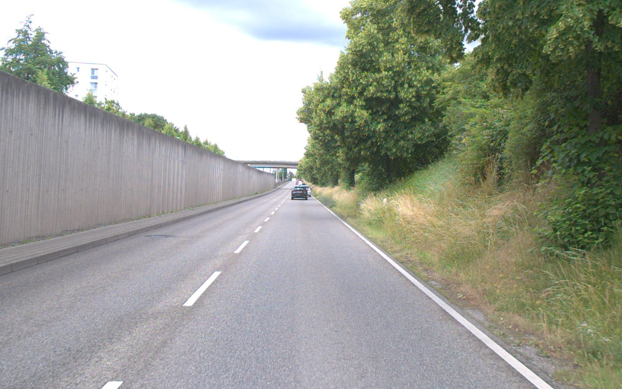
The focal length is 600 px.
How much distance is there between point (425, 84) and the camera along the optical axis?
26.3 meters

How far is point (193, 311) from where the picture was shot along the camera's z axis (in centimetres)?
727

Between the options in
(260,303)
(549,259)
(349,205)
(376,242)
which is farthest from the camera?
(349,205)

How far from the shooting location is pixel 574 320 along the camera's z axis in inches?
257

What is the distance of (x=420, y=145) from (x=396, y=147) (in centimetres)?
107

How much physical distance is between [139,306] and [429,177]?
16.4 m

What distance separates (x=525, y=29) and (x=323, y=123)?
66.2ft

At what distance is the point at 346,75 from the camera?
27289 mm

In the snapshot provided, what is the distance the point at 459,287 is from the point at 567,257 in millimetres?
1662

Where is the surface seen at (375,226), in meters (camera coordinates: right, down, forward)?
(2.25, 1.07, 20.81)

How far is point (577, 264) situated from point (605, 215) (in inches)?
39.2

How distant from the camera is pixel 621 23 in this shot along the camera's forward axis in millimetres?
6569

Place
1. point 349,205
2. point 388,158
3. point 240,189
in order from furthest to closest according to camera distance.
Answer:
point 240,189
point 349,205
point 388,158

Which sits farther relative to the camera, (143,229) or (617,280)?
(143,229)

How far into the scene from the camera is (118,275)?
10.1 metres

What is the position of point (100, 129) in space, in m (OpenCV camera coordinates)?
(-6.11, -1.80, 17.31)

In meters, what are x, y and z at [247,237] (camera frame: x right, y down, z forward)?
(-1.88, 1.20, 17.77)

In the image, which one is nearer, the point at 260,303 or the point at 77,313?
the point at 77,313

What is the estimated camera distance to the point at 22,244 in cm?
1263

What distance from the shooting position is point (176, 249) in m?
14.3

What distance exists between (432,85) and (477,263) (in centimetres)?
1682

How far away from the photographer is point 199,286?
9.11 m

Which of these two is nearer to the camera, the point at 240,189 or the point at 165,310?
the point at 165,310
